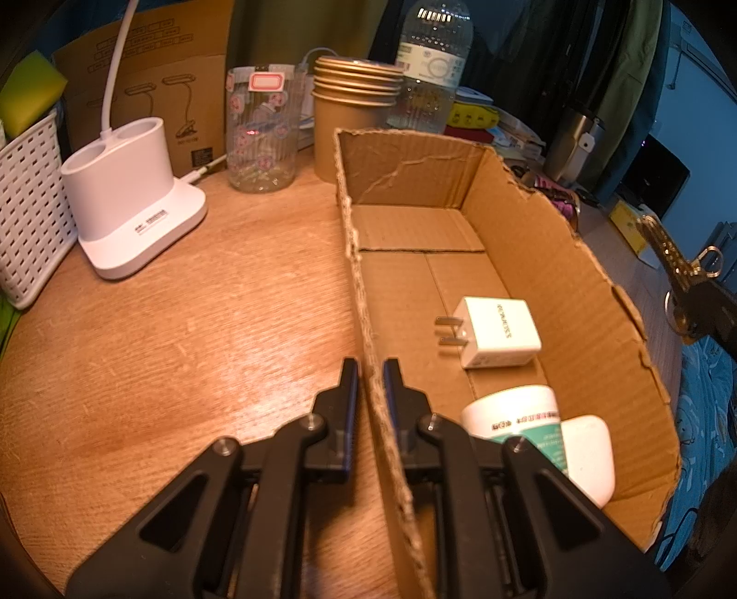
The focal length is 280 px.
nearer of the spot at pixel [533, 240] and the cardboard box at [575, 277]:
The cardboard box at [575, 277].
viewer distance to the spot at pixel [491, 79]:
550mm.
direct distance the spot at pixel [253, 143]–the cardboard box at [575, 277]:
231mm.
